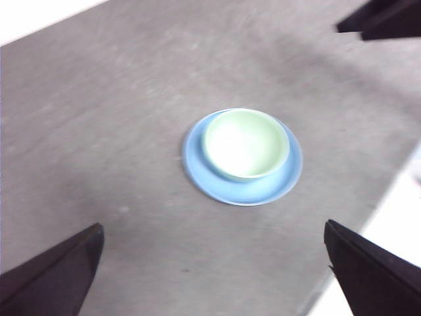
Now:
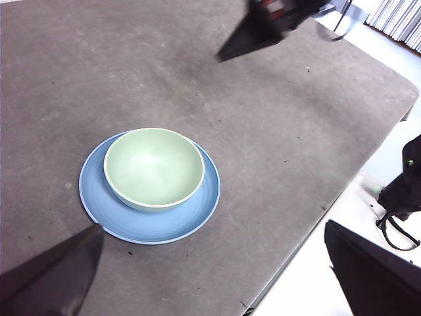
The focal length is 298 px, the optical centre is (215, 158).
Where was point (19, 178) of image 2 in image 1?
[83, 207]
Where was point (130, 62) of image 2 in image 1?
[164, 74]
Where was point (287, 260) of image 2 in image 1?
hidden
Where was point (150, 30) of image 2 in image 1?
[179, 33]
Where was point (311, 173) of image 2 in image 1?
[358, 170]
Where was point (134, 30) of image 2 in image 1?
[163, 37]
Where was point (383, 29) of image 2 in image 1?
out of view
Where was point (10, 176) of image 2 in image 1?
[75, 207]
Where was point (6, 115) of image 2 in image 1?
[62, 147]
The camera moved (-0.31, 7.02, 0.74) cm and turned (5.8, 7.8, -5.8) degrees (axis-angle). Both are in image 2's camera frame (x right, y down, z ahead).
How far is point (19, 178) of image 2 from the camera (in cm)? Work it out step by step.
In image 1: (83, 207)
Lens distortion: small
With the camera's turn undone = (83, 207) rotated by (-5.8, -7.8, 5.8) degrees = (21, 226)
Parallax in y = 226 - 178 = 48 px
Pixels from centre = 226 - 158 = 68 px
Depth = (focal length * move down - pixels from centre * move ahead) / parallax = (298 * 7.02 - 68 * 0.74) / 48 = (2091.96 - 50.32) / 48 = 2041.64 / 48 = 42.5 cm
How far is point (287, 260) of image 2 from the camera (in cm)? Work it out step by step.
In image 1: hidden, so can't triangulate
Depth by eye ~ 43.7 cm
